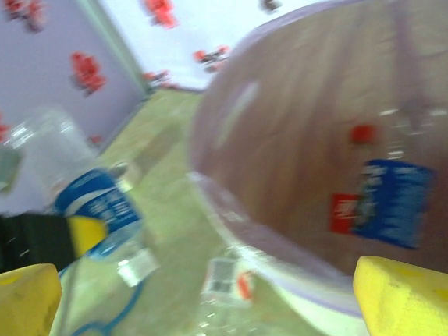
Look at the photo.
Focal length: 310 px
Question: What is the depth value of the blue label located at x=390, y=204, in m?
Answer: 0.282 m

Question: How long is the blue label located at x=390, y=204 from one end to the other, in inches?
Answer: 3.0 in

